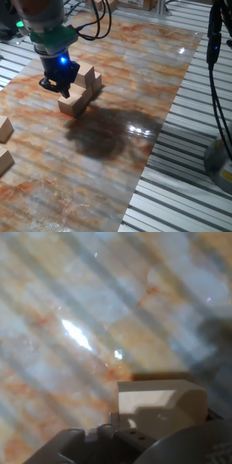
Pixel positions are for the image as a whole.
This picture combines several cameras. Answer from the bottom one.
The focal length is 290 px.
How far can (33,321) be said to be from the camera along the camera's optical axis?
1.004ft

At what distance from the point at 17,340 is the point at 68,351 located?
0.183 ft

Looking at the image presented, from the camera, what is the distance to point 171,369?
0.30 metres

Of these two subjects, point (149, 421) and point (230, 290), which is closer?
point (149, 421)

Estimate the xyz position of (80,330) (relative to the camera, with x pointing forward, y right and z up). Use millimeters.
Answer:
(304, -38, 18)

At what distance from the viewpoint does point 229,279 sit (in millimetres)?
297

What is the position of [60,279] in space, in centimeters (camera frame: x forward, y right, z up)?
(30.3, -5.7, 7.1)

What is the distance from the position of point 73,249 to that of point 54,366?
0.12 meters

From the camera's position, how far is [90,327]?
0.30m

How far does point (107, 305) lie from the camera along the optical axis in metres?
0.30

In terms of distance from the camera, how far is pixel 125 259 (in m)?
0.30

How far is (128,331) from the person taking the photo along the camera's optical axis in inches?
11.91

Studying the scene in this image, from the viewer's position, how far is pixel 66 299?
30.4 centimetres

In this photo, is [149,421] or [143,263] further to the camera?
[143,263]

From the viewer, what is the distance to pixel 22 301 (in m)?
0.31

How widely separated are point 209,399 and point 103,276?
16.7 centimetres

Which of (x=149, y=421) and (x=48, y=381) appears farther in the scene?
(x=48, y=381)

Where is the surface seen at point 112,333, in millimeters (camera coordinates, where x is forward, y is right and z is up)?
(303, -4, 15)

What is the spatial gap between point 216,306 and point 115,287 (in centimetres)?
10.4

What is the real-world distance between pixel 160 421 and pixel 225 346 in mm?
149

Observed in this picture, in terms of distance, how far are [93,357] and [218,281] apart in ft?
0.49
